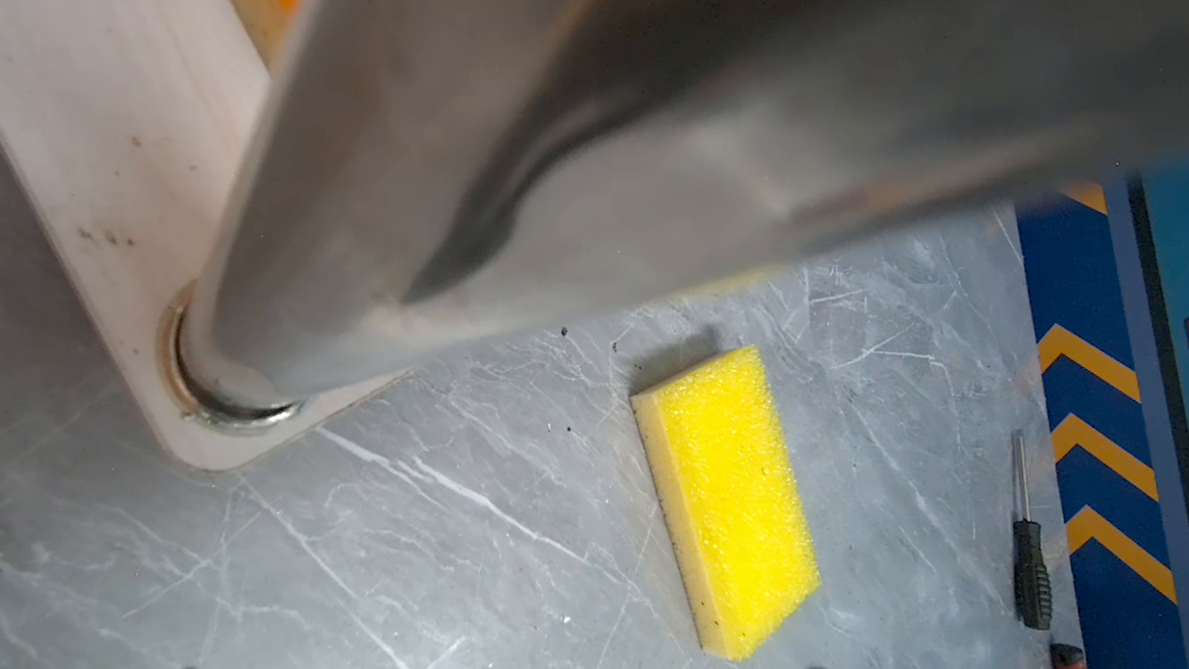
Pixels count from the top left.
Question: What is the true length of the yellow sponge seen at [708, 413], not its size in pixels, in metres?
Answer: 0.121 m

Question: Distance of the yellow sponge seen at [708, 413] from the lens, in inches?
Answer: 10.9 in

